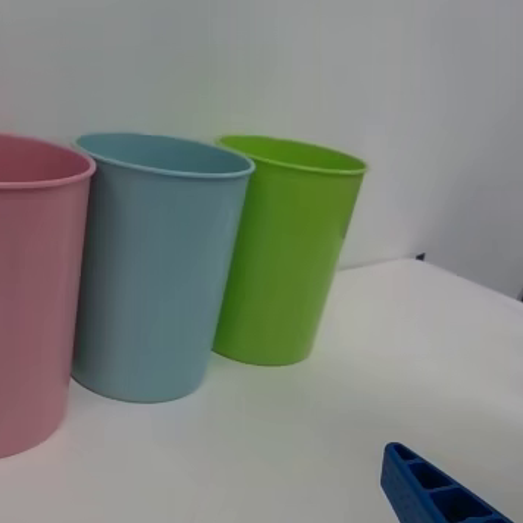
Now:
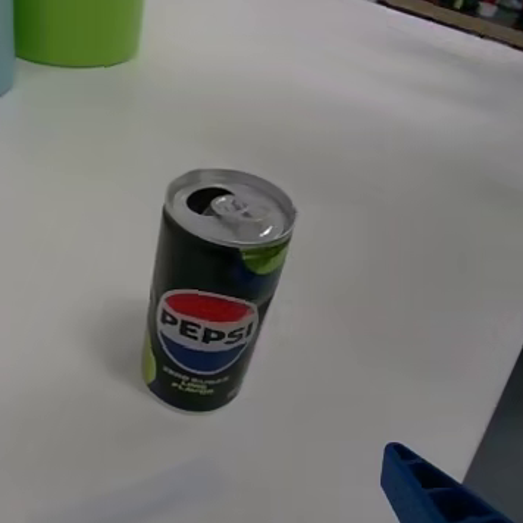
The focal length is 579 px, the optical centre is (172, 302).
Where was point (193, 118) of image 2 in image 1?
[364, 432]
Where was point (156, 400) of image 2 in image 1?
out of view
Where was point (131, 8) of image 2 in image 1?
[314, 320]
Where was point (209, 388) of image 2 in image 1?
out of view
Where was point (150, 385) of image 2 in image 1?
out of view
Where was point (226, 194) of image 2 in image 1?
out of view
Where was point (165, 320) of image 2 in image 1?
out of view
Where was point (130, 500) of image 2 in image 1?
out of view
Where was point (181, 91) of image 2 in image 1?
[353, 400]
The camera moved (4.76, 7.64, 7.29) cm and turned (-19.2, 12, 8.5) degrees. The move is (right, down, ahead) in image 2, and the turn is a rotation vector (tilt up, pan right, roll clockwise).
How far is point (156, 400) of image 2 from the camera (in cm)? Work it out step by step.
Match in image 1: out of view, so can't triangulate
Depth by eye: about 28.0 cm
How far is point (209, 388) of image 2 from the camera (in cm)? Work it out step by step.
Match in image 1: out of view, so can't triangulate
Depth by eye: about 26.6 cm
